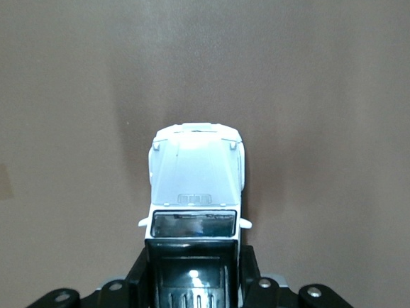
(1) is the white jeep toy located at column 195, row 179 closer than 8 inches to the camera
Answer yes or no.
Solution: Yes
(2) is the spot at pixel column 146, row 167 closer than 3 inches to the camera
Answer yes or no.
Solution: No
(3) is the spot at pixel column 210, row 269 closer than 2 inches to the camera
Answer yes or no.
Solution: No
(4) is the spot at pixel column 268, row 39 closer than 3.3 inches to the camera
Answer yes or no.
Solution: No
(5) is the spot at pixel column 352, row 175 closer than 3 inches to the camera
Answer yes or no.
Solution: No
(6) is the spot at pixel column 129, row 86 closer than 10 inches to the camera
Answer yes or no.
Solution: Yes
